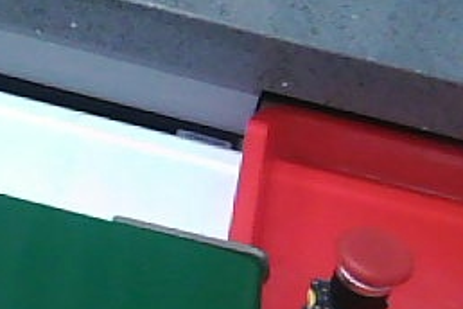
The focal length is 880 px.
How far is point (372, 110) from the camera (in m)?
0.557
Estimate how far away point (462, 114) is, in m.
0.547
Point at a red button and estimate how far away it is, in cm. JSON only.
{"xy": [375, 257], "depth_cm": 43.1}
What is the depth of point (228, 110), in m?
0.601
